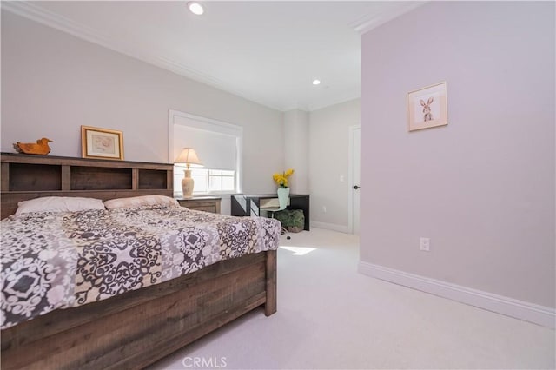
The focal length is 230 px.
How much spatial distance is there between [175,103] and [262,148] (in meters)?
1.79

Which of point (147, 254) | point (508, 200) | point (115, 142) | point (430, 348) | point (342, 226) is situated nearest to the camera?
point (147, 254)

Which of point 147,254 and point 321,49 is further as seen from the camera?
point 321,49

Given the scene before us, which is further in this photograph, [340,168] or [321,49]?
[340,168]

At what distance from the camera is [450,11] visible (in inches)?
76.1

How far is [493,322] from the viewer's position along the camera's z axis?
1.59 meters

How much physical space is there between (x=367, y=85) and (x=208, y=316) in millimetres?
2509

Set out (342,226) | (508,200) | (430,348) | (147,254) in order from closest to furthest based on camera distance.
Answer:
(147,254) < (430,348) < (508,200) < (342,226)

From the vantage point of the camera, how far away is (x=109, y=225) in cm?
142

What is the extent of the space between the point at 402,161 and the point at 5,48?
12.6 feet

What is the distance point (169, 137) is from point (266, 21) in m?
1.93

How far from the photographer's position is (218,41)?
8.84ft

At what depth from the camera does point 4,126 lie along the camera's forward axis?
2.14 metres

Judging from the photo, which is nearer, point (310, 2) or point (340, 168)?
point (310, 2)

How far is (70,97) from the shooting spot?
2.48m

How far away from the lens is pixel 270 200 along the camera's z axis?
4379 millimetres

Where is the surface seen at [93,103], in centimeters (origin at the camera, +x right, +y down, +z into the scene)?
(-209, -92, 262)

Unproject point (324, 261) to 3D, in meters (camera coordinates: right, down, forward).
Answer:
(0.56, 0.92, 2.79)

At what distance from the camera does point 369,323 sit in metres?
1.57

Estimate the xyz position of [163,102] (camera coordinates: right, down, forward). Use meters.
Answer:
(-1.58, -1.14, 3.20)

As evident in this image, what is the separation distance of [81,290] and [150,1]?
8.01 feet

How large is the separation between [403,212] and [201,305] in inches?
74.6

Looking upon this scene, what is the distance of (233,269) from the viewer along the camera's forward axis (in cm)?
145
